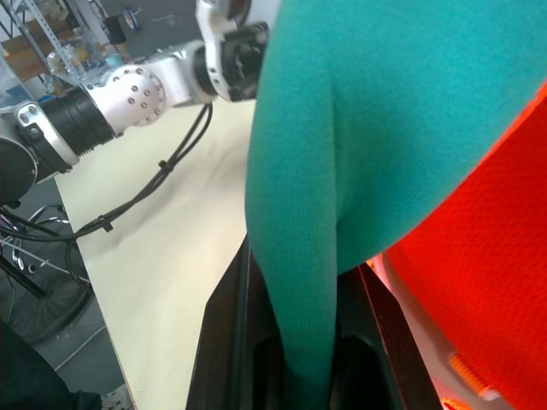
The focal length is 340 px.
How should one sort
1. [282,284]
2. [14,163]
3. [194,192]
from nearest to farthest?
[282,284]
[14,163]
[194,192]

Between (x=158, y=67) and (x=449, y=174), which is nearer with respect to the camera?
(x=449, y=174)

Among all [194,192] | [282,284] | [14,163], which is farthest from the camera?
[194,192]

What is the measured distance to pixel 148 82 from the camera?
314 millimetres

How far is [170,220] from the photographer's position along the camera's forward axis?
1.205ft

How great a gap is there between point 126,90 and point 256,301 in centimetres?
30.4

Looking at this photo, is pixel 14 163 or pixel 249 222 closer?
pixel 249 222

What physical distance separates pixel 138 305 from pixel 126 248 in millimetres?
80

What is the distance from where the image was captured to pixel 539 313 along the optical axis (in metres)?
0.108

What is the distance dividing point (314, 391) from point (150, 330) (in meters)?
0.240

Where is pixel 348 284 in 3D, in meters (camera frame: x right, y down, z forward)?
(0.016, 0.016, 0.066)

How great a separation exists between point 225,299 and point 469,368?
0.137m

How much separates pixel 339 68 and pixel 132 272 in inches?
12.47

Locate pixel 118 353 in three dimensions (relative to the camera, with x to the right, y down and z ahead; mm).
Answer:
(-117, 115, 259)

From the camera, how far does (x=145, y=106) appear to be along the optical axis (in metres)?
0.319

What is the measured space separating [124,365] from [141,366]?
15 mm

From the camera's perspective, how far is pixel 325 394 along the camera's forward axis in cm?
6.1

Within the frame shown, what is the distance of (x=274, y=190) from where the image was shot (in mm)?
54

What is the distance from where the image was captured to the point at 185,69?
1.054 ft

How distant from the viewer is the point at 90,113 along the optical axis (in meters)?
0.300

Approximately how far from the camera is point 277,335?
0.185 feet

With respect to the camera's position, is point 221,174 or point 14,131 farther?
point 221,174

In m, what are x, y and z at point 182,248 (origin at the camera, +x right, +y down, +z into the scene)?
(-0.085, 0.043, 0.330)
